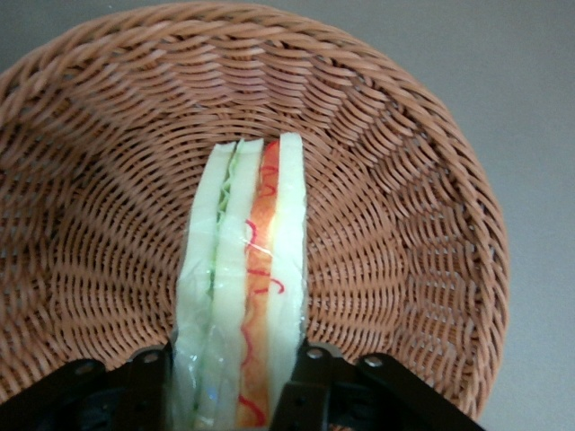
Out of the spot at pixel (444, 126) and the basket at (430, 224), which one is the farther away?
The basket at (430, 224).
